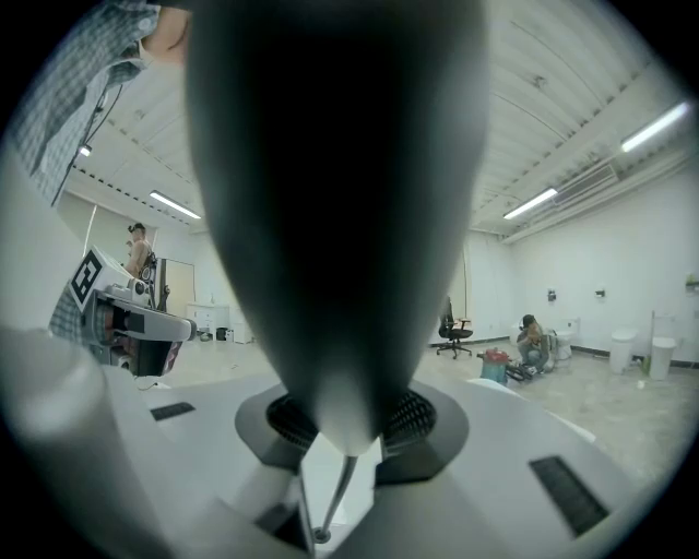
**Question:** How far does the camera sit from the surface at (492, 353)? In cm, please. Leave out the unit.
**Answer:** 160.8

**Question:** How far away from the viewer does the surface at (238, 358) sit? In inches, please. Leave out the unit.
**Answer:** 95.4

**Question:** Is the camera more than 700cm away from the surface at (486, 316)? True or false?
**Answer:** False

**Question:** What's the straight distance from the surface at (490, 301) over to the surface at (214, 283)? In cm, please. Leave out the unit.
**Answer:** 739.1

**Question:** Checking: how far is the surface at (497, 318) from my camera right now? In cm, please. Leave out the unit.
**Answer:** 335.5

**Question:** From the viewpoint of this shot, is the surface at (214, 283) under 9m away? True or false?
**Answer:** True

